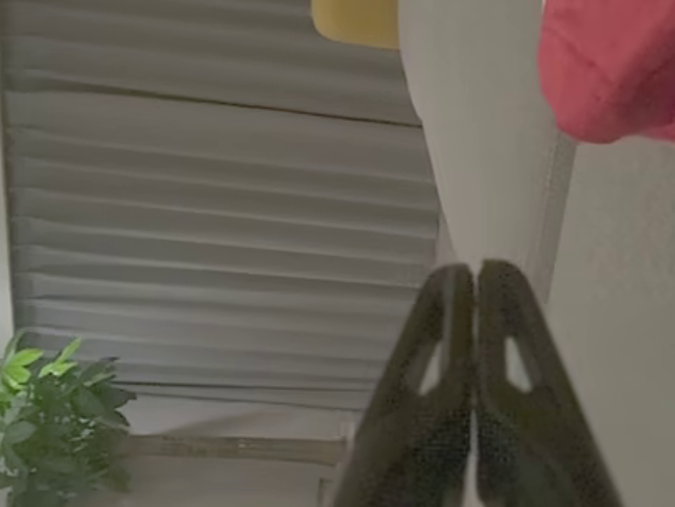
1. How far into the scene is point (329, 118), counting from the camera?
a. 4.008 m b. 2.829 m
a
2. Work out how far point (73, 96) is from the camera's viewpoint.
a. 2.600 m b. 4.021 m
b
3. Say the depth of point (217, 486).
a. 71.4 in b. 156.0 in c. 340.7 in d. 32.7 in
b
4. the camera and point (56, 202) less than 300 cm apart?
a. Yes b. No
b
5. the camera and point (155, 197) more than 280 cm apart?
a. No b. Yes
b
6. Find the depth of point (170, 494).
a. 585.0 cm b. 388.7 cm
b
